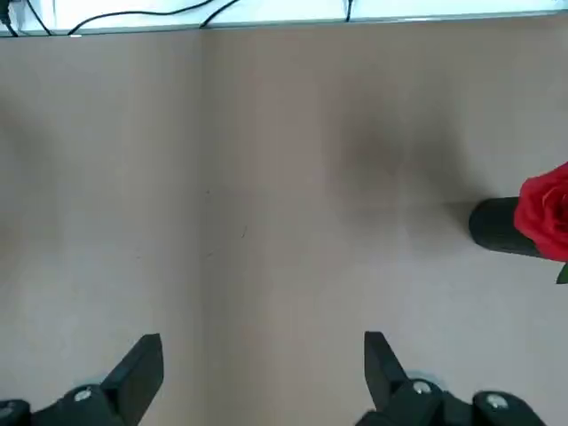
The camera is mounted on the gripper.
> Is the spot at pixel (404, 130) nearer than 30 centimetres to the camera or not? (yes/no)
no
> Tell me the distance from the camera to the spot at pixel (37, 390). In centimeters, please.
Close to 62.0 centimetres.
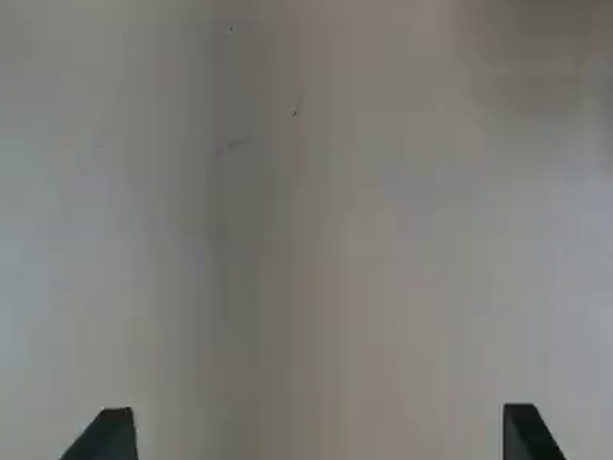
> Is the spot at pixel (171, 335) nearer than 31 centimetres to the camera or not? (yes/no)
no
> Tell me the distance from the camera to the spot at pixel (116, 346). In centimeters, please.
Close to 66.6 centimetres.
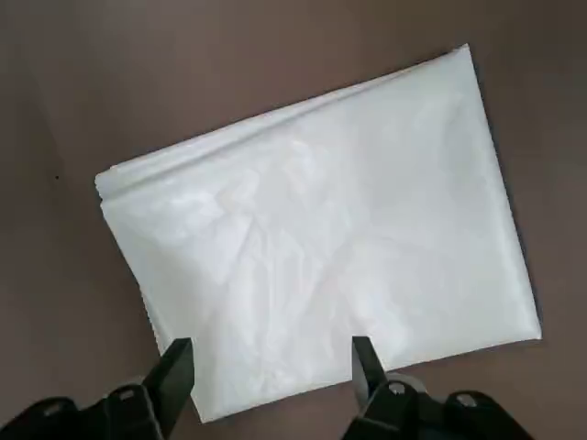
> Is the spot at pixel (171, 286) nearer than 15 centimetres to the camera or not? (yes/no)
no
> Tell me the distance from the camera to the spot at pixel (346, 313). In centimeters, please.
Close to 33.5 centimetres.
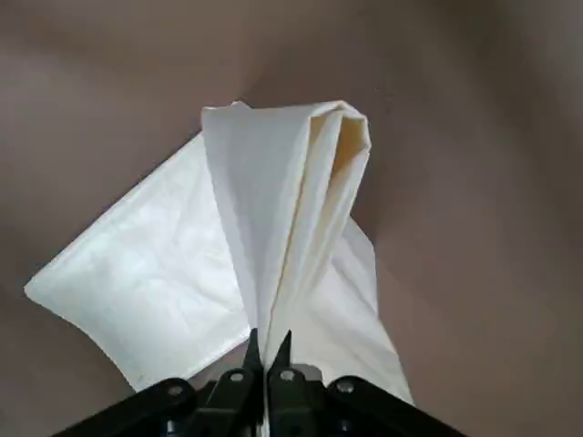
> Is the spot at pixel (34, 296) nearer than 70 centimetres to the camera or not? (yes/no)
yes
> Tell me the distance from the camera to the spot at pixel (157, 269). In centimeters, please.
Close to 45.8 centimetres.
